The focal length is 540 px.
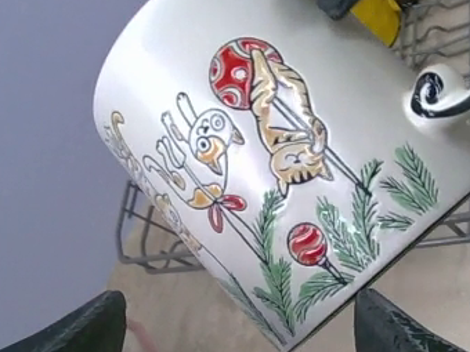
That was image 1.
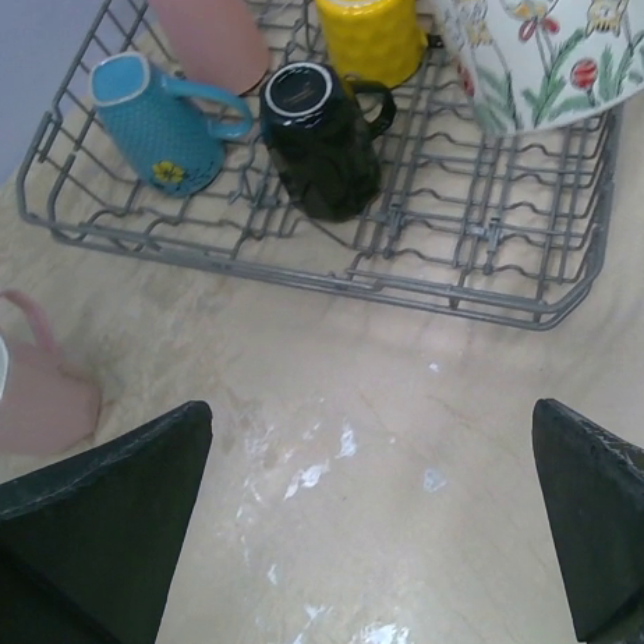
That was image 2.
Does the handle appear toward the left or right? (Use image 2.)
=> left
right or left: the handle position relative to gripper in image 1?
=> right
